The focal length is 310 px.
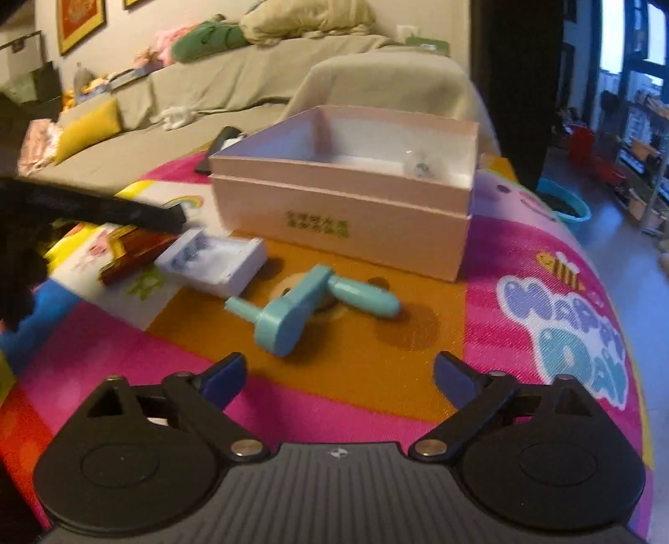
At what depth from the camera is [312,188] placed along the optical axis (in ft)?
0.65

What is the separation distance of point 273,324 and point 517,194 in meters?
0.30

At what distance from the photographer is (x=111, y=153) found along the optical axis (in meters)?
0.89

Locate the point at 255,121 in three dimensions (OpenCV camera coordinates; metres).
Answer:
(-0.252, -0.482, 0.827)

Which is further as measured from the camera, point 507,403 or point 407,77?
point 407,77

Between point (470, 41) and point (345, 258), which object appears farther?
point (470, 41)

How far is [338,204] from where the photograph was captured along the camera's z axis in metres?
0.20

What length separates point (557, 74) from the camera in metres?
0.64

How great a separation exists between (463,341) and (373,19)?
1.14 meters

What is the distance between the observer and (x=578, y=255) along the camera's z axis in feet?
0.79

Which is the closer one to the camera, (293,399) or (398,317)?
(293,399)

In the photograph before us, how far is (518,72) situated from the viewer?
627 millimetres

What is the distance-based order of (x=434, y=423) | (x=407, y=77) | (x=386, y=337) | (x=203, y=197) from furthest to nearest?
(x=407, y=77) > (x=203, y=197) > (x=386, y=337) > (x=434, y=423)

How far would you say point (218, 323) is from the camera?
184mm

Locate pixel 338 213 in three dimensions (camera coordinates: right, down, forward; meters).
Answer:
(-0.001, -0.046, 0.203)

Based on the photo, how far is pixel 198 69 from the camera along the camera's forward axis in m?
0.99

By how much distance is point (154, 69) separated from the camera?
1.06 metres

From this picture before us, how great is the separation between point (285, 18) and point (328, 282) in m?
1.12

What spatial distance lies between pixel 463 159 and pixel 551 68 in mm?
796

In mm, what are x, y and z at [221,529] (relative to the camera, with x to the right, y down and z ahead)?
(-18, 38, 34)

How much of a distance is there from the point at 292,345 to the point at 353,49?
107.1cm

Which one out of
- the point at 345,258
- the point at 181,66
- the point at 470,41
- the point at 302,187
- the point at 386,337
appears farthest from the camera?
the point at 181,66

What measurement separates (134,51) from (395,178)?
192.9 centimetres
